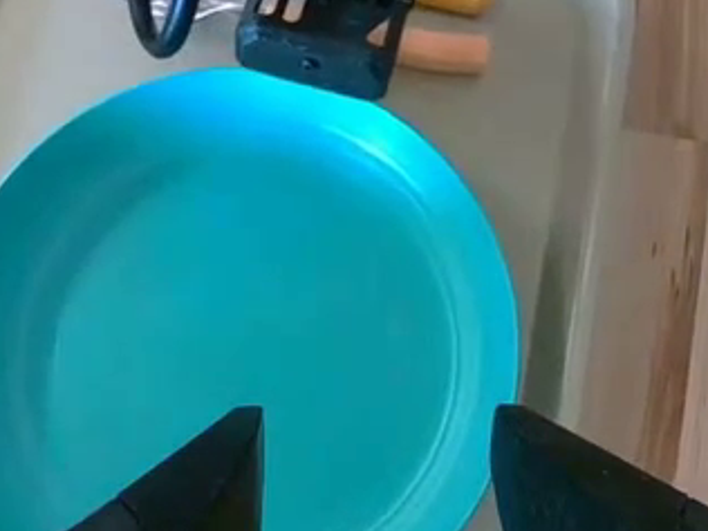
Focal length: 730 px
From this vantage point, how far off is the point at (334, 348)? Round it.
0.33 m.

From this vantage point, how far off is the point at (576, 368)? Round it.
0.31 m.

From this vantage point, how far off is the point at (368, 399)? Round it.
0.32 m.

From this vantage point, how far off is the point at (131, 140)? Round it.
0.34 m.

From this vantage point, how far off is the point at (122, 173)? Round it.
0.35 m.

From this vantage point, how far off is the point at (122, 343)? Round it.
0.33 m.

